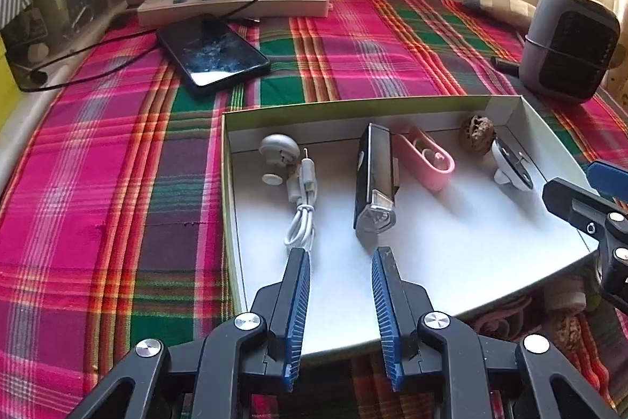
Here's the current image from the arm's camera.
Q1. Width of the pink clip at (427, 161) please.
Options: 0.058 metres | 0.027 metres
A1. 0.027 metres

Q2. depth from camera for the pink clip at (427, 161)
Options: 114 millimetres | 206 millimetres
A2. 206 millimetres

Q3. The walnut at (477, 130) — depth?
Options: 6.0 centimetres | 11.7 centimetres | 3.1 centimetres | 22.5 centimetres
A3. 22.5 centimetres

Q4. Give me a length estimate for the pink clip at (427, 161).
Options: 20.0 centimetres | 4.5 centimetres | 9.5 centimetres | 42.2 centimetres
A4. 4.5 centimetres

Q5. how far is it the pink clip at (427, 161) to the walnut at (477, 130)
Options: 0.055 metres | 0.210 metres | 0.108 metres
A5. 0.055 metres

